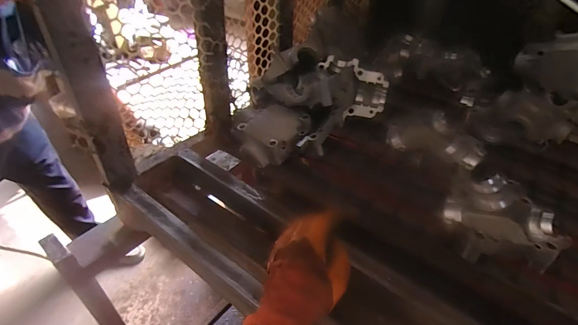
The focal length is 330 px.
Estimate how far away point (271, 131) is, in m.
0.567
